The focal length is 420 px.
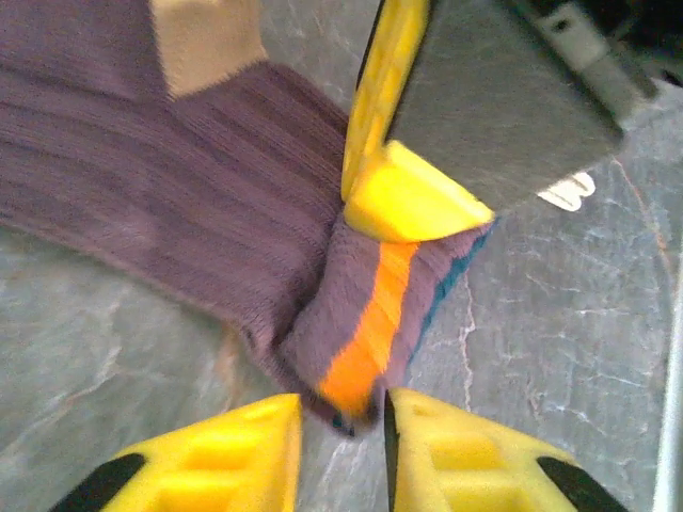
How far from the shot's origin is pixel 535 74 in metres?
0.083

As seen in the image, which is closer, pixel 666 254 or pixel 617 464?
pixel 617 464

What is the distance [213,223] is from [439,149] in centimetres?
6.4

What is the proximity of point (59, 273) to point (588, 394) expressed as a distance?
193 millimetres

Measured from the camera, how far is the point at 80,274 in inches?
4.27

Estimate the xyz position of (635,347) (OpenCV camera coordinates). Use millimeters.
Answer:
(137, 41, 191)

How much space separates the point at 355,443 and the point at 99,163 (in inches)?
4.25

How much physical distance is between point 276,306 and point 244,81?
2.90 inches

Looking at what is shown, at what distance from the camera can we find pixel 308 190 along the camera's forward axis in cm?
13.2

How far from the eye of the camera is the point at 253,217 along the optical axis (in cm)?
12.3

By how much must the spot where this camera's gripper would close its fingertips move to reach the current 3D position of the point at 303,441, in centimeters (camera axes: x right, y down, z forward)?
(-1.1, 1.8, 2.6)

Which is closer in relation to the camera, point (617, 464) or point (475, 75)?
point (475, 75)

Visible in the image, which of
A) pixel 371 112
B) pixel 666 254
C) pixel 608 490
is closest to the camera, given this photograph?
pixel 371 112

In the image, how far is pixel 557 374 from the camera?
6.55 inches

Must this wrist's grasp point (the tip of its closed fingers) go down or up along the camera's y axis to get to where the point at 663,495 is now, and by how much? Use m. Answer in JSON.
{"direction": "down", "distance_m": 0.063}

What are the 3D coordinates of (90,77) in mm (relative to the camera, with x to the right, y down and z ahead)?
(-69, -51, 117)

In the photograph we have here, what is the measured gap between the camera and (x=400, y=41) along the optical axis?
93 millimetres

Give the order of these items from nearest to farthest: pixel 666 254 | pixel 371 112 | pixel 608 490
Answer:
pixel 371 112 → pixel 608 490 → pixel 666 254

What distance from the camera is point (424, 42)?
8.2cm

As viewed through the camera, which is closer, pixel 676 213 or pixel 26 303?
pixel 26 303

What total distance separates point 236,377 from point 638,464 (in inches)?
6.69

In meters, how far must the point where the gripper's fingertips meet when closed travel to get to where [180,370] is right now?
0.047

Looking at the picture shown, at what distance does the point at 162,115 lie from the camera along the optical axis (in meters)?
0.121

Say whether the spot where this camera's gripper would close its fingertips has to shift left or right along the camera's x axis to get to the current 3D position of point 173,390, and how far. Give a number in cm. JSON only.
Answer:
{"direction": "left", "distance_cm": 4.4}

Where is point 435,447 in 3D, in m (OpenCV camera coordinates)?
(0.017, 0.032, 0.070)

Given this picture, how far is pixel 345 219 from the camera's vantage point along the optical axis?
12.6 cm

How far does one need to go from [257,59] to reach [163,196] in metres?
0.060
